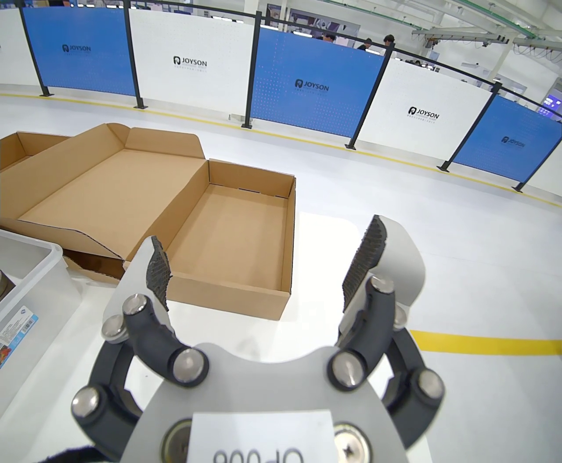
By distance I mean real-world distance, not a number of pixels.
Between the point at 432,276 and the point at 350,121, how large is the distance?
1977 mm

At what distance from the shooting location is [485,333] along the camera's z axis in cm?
101.0

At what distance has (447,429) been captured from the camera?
0.705m

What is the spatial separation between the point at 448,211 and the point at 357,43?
6.445 ft

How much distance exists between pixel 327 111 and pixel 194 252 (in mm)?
2612

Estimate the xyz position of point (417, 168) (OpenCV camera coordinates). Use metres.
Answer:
(1.781, -0.668, 2.499)

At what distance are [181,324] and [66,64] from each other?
147.28 inches

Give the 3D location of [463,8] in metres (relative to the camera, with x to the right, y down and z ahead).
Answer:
(2.958, -3.280, 2.764)

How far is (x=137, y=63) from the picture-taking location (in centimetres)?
231.6

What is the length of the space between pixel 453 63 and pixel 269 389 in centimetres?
551.0

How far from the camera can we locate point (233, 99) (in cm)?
247.3

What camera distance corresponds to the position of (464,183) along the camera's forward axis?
2.421 meters

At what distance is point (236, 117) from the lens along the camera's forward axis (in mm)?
2646

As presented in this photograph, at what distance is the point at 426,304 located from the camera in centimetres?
109.9

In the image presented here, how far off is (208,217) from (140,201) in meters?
0.124

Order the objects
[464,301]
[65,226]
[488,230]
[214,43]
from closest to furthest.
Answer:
1. [65,226]
2. [464,301]
3. [488,230]
4. [214,43]

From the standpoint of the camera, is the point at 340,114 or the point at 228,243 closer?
the point at 228,243

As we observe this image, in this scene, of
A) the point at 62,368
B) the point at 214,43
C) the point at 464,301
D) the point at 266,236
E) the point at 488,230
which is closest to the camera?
the point at 62,368

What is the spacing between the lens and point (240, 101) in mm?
2481

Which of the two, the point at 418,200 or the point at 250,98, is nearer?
the point at 418,200

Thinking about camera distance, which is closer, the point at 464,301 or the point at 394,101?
the point at 464,301

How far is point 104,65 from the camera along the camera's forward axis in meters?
2.341

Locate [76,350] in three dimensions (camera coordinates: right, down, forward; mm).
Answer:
(-226, 148, 232)
